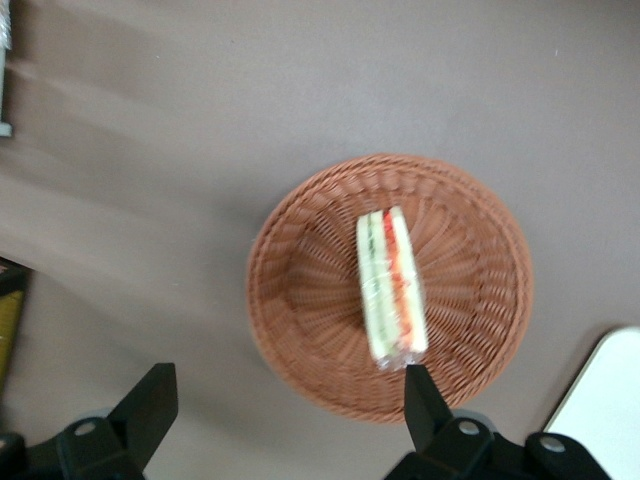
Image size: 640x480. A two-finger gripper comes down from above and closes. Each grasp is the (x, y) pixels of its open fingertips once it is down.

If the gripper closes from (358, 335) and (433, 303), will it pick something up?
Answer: Yes

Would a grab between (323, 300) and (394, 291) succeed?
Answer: No

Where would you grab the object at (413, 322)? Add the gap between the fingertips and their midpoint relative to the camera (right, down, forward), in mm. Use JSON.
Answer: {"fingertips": [[346, 308], [440, 297]], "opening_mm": 87, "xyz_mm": [64, 53, 356]}

